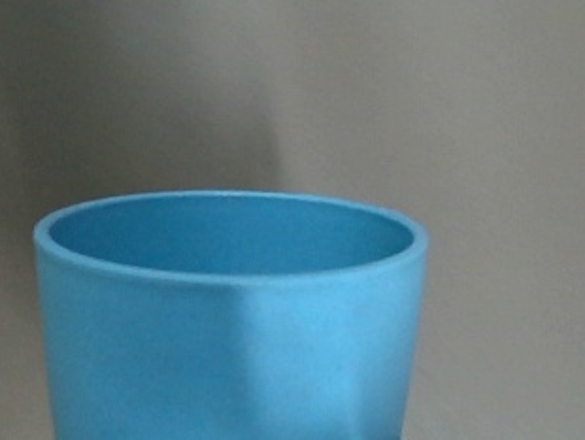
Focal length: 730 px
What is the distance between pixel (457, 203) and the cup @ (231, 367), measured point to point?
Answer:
Around 6.1 in
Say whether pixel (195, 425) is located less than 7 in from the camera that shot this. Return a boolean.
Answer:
True
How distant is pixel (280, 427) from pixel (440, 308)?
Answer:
Around 5.5 in
